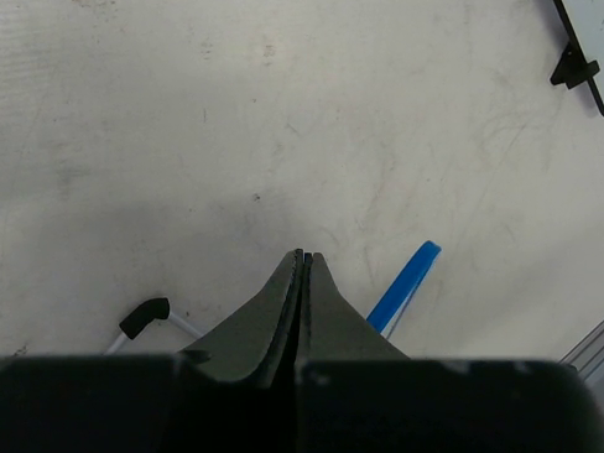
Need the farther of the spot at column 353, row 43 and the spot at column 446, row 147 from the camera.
spot at column 446, row 147
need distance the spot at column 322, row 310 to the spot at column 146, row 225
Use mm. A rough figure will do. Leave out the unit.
175
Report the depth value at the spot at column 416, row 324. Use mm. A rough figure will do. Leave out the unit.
402
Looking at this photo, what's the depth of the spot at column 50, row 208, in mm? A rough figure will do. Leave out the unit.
222
